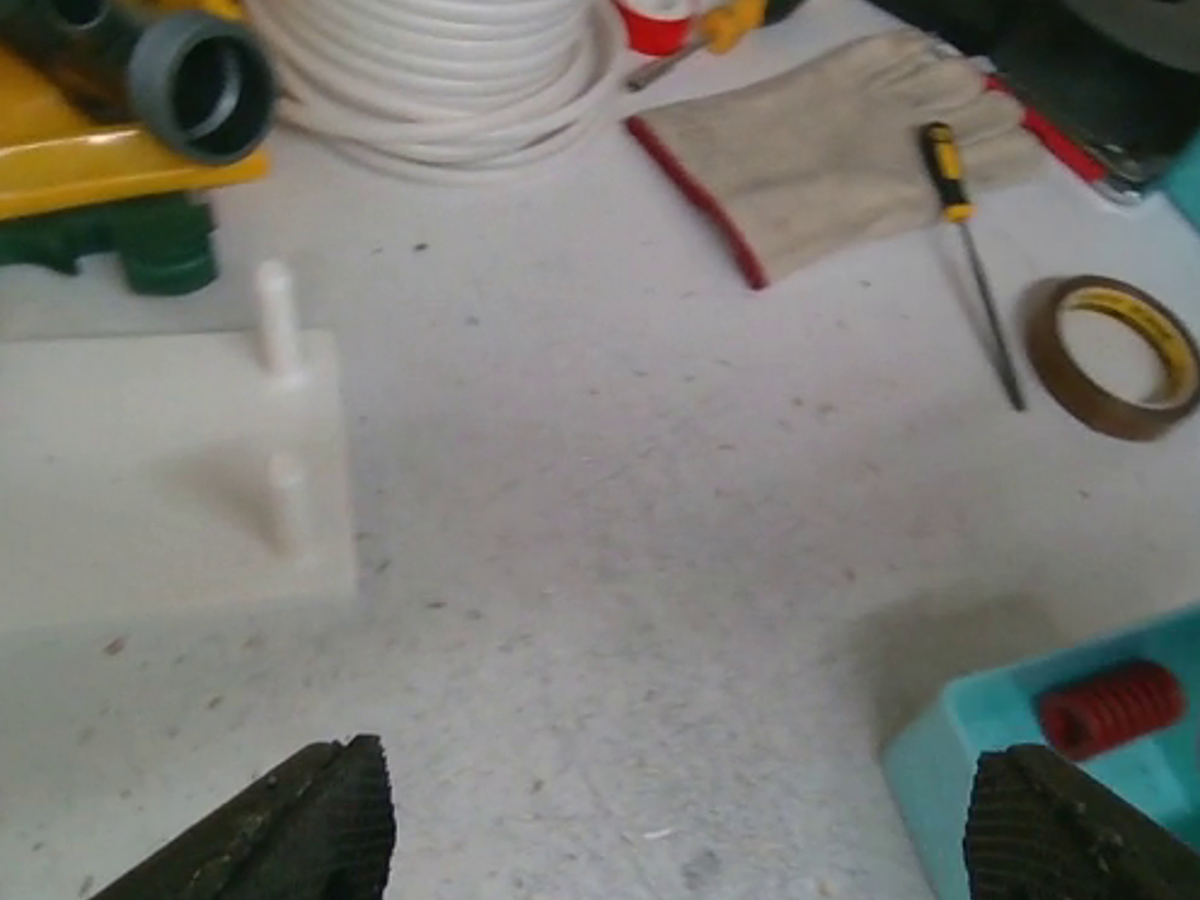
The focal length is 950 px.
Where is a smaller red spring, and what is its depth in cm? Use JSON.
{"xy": [1109, 705], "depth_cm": 37.2}
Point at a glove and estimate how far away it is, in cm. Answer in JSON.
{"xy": [826, 153], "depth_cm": 53.2}
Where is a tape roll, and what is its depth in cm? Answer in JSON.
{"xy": [1121, 352], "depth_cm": 53.1}
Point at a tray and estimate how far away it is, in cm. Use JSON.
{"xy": [939, 814], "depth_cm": 33.5}
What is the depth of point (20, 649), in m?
0.318
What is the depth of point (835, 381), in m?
0.469
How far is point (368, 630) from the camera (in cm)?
35.1
